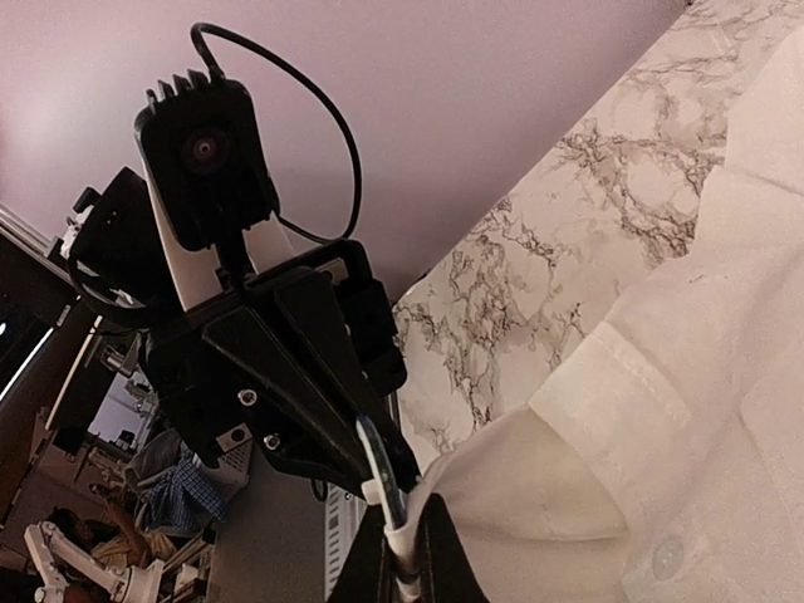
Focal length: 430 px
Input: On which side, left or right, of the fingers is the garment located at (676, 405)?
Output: right
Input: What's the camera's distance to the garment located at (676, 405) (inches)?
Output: 7.1
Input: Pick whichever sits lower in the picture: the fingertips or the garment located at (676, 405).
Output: the fingertips
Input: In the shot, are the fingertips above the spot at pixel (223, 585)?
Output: yes
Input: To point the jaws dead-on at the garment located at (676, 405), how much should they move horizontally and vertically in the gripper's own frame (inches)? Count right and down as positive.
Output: 5.6, 1.6
